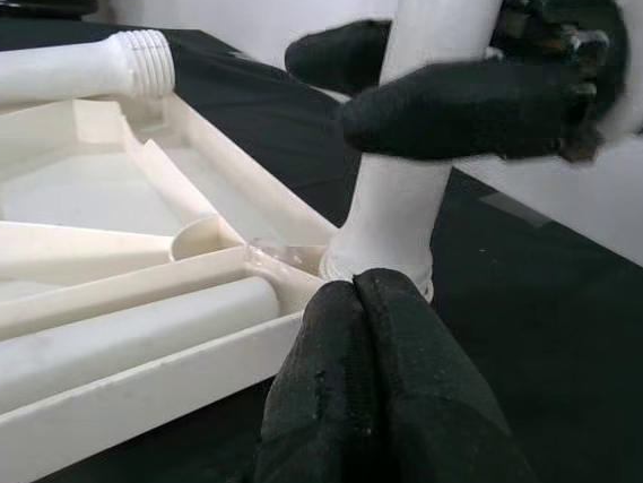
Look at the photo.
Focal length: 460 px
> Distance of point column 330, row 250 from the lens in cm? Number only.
21.7
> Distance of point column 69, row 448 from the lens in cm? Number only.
15.2
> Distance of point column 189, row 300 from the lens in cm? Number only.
19.6
